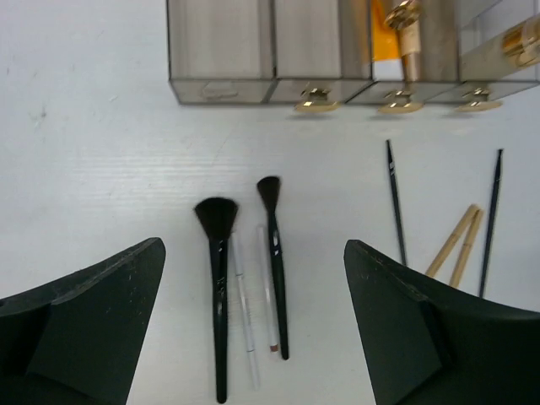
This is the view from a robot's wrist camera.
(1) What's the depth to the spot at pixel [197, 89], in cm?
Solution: I'd estimate 25.8 cm.
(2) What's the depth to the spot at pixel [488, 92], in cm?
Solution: I'd estimate 30.0 cm.
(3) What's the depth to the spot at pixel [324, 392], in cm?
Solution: I'd estimate 32.6 cm.
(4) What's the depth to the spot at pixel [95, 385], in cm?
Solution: I'd estimate 9.2 cm.
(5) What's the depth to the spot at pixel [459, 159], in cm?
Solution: I'd estimate 34.2 cm.
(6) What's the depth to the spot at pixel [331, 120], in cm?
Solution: I'd estimate 32.0 cm.
